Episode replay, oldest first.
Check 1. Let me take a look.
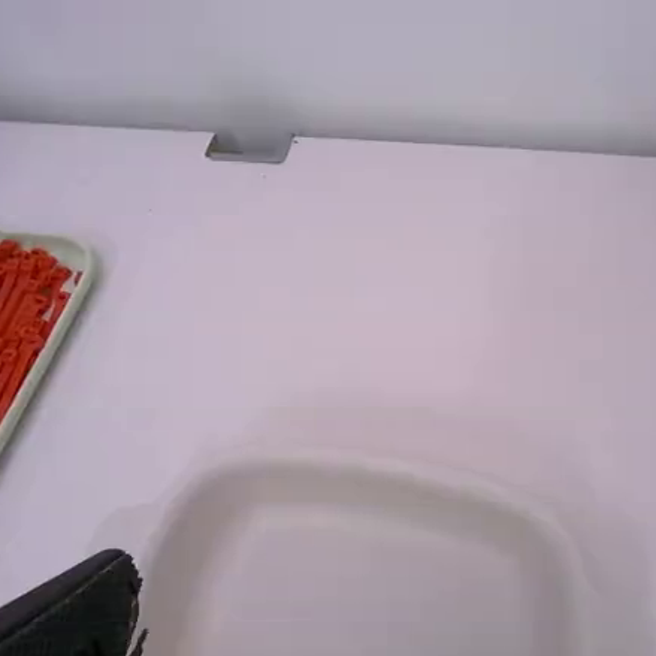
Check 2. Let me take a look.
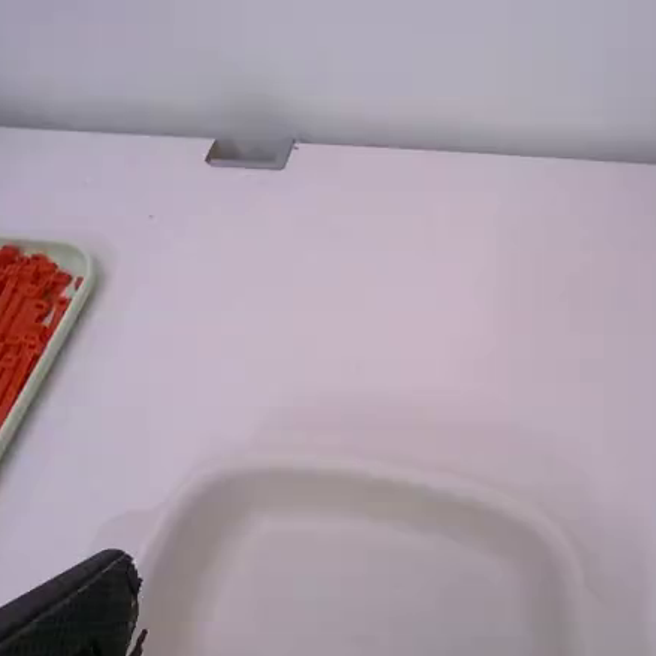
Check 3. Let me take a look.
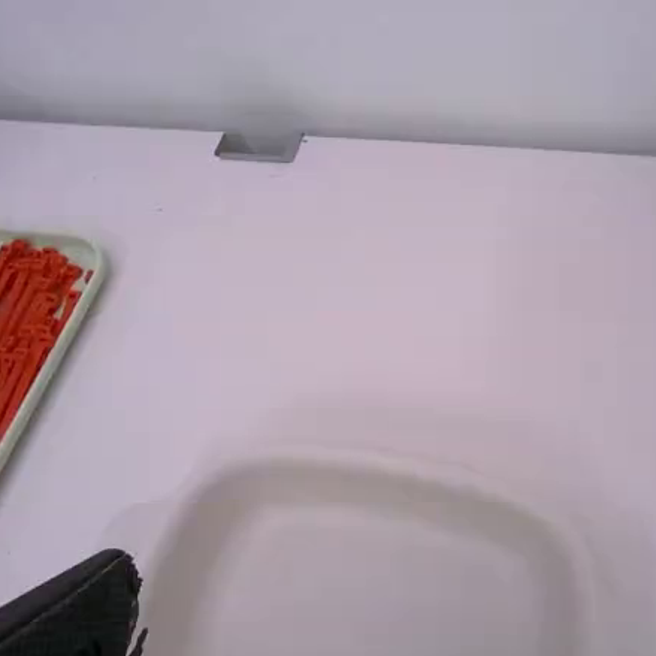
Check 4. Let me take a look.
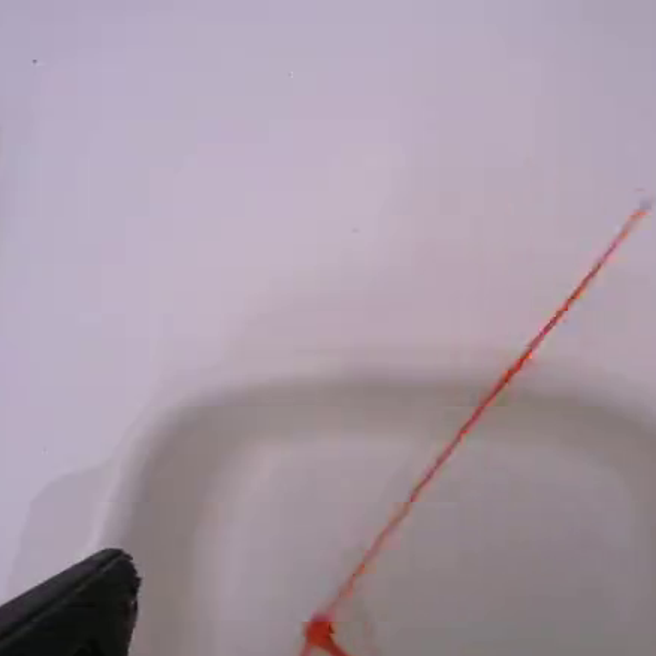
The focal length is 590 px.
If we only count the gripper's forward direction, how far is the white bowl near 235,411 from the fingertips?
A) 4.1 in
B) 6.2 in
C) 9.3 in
A)

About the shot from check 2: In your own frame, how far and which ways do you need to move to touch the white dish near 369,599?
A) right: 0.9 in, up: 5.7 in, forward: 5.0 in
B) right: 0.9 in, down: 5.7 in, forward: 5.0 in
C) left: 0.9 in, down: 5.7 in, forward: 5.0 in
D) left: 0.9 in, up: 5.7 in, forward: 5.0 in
C)

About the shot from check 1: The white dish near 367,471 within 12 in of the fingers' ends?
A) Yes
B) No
A)

